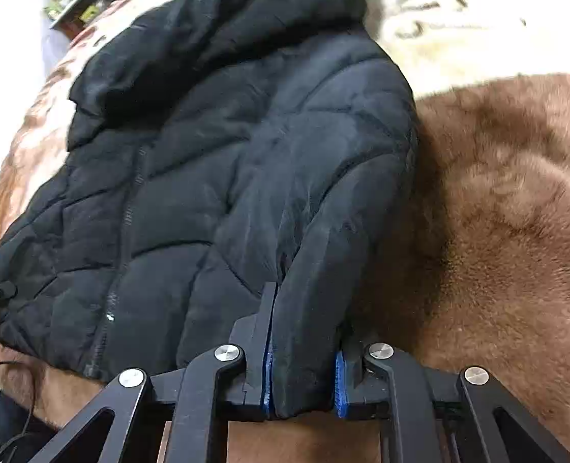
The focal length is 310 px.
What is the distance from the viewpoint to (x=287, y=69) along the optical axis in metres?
0.250

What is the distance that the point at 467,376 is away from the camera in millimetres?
65

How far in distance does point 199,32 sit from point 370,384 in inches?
13.29

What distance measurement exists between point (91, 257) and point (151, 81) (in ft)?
0.651

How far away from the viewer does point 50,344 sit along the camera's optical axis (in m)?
0.240

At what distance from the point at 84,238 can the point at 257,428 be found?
0.249m

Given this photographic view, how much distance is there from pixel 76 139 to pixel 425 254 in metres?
0.467

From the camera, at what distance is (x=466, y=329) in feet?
0.446

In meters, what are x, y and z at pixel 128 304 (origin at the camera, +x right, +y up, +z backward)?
(-0.121, -0.057, -0.217)

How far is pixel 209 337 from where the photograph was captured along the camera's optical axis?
0.176 m

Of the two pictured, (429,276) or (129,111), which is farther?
(129,111)

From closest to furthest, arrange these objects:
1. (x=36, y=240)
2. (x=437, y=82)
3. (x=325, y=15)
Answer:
(x=437, y=82), (x=325, y=15), (x=36, y=240)

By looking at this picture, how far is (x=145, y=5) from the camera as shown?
0.765 m

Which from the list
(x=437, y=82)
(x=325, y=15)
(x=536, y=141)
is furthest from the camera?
(x=325, y=15)

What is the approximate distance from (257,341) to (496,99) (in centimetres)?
21.3

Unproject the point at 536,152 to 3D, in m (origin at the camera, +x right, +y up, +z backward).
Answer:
(0.158, 0.048, -0.147)

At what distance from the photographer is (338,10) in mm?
242

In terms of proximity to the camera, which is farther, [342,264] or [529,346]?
[529,346]

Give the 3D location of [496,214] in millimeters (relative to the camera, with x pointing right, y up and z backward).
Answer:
(117, 8, -146)

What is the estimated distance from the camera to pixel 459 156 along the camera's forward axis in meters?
0.166

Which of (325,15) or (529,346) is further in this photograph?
(325,15)

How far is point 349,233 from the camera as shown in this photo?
9.9 centimetres

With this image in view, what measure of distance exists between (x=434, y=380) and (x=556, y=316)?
116mm
